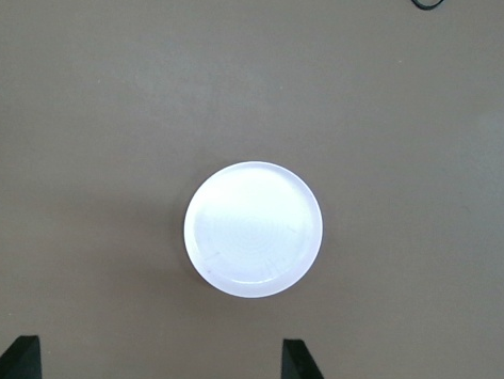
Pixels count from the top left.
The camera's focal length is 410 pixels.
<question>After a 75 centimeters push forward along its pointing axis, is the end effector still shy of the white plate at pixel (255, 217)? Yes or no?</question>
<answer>No</answer>
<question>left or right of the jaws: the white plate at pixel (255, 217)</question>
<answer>Right</answer>
